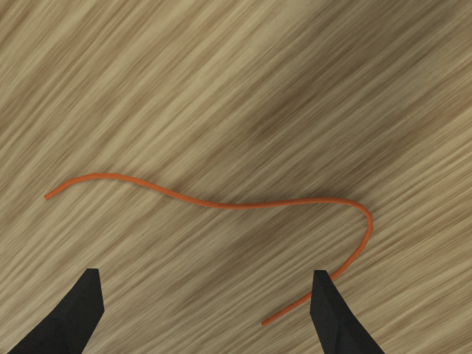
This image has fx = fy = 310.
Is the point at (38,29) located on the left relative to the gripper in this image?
Yes.
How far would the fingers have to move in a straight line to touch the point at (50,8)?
~18.2 cm.
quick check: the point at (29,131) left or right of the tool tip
Left.
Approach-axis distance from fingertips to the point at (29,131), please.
~7.6 cm.
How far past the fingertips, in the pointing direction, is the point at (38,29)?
~7.5 cm.
